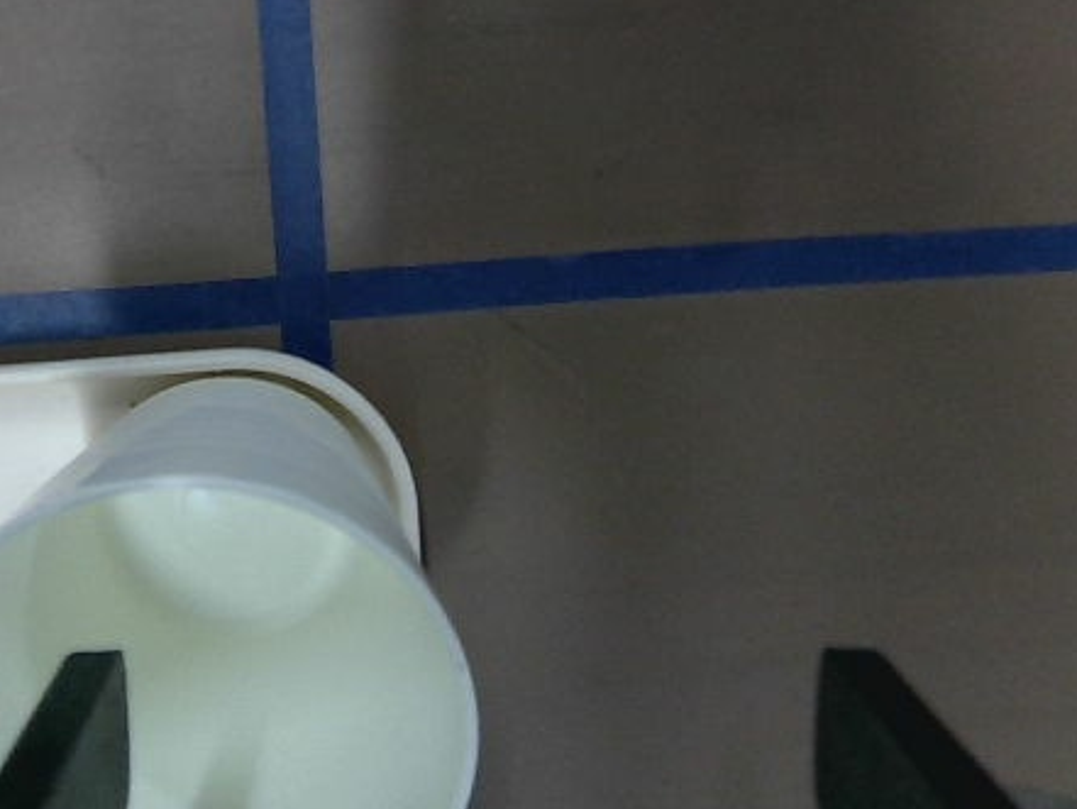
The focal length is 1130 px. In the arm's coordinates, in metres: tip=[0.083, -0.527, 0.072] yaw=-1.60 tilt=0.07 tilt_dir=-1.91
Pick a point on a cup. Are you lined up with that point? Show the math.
Cup: pixel (223, 541)
Going straight down, the gripper lands at: (482, 672)
Offset right in the picture ~ -0.044 m
Offset up in the picture ~ -0.007 m (as if seen from straight overhead; perspective puts the point's pixel above the landing spot)
Picture right, in the arm's axes = (cos(yaw), sin(yaw)) = (cos(-1.60), sin(-1.60)) = (-0.029, -1.000)
Picture up, in the arm's axes = (-sin(yaw), cos(yaw)) = (1.000, -0.029)
Move = offset right * picture right + offset up * picture up = -0.044 * (-0.029, -1.000) + (-0.007) * (1.000, -0.029) = (-0.006, 0.044) m
New position = tip + move = (0.083, -0.527) + (-0.006, 0.044) = (0.077, -0.483) m
Distance to move = sqrt((-0.006)**2 + 0.044**2) = 0.044 m
Lined up (within 0.02 m)? 0.044 >= 0.02, so no
